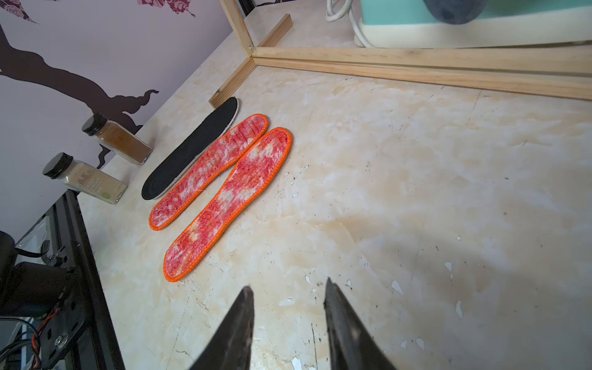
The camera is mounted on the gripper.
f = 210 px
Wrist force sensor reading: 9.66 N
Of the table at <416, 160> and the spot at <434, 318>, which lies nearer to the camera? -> spot at <434, 318>
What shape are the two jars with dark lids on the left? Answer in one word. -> Cylindrical
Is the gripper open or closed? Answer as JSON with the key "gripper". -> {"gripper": "open"}
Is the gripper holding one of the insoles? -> No, it isn't.
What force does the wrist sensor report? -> 9.66 N
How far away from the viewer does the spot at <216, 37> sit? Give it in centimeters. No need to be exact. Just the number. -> 67
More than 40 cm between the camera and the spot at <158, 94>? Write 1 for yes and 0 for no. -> 1
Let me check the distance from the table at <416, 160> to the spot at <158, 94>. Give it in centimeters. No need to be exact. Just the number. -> 68
